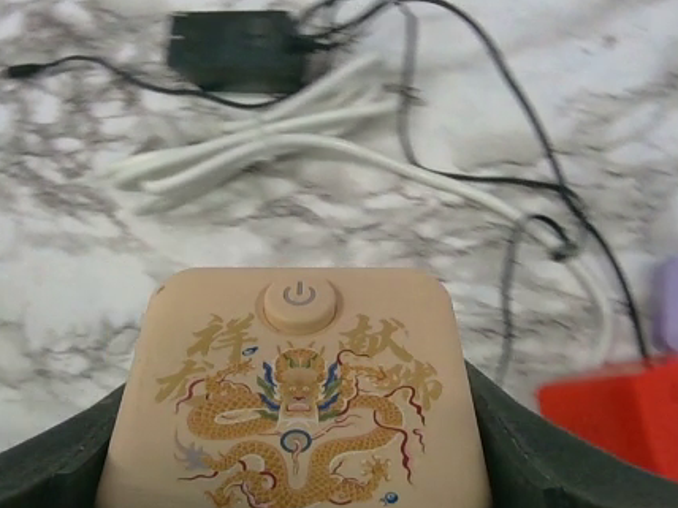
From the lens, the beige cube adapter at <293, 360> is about 10.1 cm away.
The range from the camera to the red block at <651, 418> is 24.0 cm.
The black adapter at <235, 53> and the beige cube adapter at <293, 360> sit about 28.2 cm from each other.
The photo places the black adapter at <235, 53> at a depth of 34.8 cm.
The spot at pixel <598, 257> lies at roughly 32.8 cm from the camera.
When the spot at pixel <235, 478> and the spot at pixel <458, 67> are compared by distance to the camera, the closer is the spot at pixel <235, 478>.
